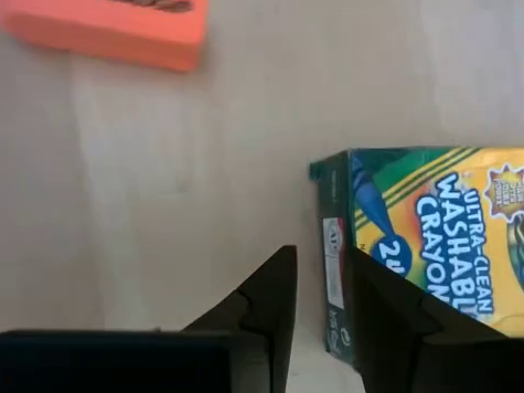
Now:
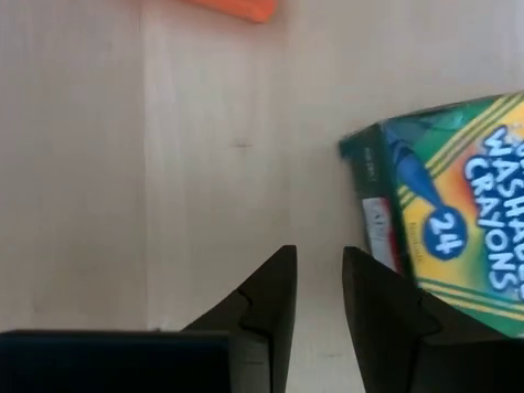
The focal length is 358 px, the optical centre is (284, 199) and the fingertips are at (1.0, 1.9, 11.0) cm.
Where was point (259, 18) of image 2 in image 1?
[184, 69]
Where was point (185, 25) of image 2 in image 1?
[111, 80]
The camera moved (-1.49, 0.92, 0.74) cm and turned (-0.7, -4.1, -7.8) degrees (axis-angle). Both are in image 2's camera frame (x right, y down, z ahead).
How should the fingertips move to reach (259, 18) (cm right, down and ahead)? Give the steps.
Match in image 1: (184, 69)
Lens distortion: small
With the camera's turn undone = (184, 69) rotated by (0.7, 4.1, 7.8) degrees = (229, 56)
Parallax in y = 56 - 18 = 38 px
Pixels from centre = 56 - 199 = -143 px
Depth = (focal length * move down - pixels from centre * move ahead) / parallax = (358 * 0.92 - (-143) * 0.74) / 38 = (329.36 - (-105.82)) / 38 = 435.18 / 38 = 11.5 cm
Right of the camera = (x - centre x) * depth / focal length = (259 - 284) * 11.5 / 358 = -0.8 cm
Down from the camera = (y - centre y) * depth / focal length = (18 - 199) * 11.5 / 358 = -5.8 cm
From the fingertips = (right, down, depth) - fingertips = (-0.8, -5.8, 11.5) - (1.0, 1.9, 11.0) = (-1.8, -7.7, 0.5) cm
Between the fingers? no
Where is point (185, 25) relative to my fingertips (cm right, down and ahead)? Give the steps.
Match in image 1: (111, 80)
Lens distortion: small
With the camera's turn undone = (111, 80) rotated by (0.7, 4.1, 7.8) degrees = (158, 59)
Parallax in y = 59 - 25 = 34 px
Pixels from centre = 59 - 199 = -140 px
Depth = (focal length * move down - pixels from centre * move ahead) / parallax = (358 * 0.92 - (-140) * 0.74) / 34 = (329.36 - (-103.6)) / 34 = 432.96 / 34 = 12.7 cm
Right of the camera = (x - centre x) * depth / focal length = (185 - 284) * 12.7 / 358 = -3.5 cm
Down from the camera = (y - centre y) * depth / focal length = (25 - 199) * 12.7 / 358 = -6.2 cm
From the fingertips = (right, down, depth) - fingertips = (-3.5, -6.2, 12.7) - (1.0, 1.9, 11.0) = (-4.5, -8.1, 1.7) cm
Between the fingers? no
